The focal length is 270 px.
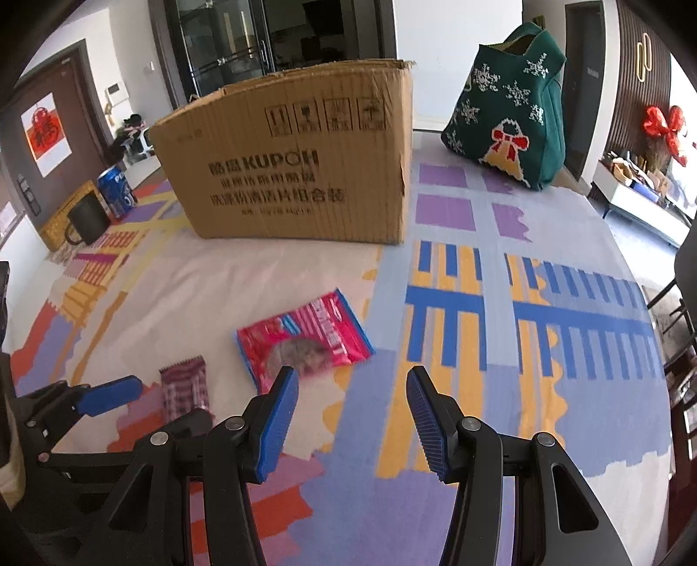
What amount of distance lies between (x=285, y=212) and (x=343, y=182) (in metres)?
0.06

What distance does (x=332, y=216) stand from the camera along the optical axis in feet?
0.70

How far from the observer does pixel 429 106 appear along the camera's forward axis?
1.02 meters

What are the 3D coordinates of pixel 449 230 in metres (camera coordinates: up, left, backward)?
(0.065, -0.091, -0.236)

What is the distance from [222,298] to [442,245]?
0.20 metres

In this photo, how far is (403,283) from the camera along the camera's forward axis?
0.20 meters

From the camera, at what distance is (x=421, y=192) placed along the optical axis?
11.01 inches

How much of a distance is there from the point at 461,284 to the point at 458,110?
0.883 ft

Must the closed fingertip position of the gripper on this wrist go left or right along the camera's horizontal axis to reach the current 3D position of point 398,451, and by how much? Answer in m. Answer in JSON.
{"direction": "right", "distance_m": 0.024}

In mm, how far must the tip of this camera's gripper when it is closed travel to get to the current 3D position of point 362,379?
33

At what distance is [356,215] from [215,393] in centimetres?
17.0

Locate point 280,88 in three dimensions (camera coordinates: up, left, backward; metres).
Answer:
(0.133, 0.045, -0.126)

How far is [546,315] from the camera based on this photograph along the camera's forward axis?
0.17 meters

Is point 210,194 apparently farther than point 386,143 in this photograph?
Yes

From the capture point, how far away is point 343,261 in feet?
0.73

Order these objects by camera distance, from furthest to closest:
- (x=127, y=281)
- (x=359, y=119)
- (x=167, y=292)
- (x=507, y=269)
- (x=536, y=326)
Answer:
(x=127, y=281) > (x=167, y=292) > (x=507, y=269) > (x=536, y=326) > (x=359, y=119)

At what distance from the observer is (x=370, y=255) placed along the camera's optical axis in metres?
0.22

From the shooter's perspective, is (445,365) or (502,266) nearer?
(445,365)

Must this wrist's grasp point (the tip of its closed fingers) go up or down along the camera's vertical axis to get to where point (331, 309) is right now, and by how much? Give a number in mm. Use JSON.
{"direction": "up", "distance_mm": 30}

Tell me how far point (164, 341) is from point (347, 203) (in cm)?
19.3

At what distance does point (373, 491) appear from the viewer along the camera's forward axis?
11.8 centimetres

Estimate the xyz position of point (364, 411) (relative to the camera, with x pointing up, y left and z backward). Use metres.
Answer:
(-0.065, -0.007, -0.148)

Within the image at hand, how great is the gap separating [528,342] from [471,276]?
0.07 meters

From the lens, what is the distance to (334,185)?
0.19 meters

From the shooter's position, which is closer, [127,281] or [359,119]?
[359,119]

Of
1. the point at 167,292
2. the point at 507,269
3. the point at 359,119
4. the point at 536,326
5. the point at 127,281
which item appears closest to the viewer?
the point at 359,119

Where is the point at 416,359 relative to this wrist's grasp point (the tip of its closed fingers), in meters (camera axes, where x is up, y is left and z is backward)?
(-0.001, -0.040, -0.036)
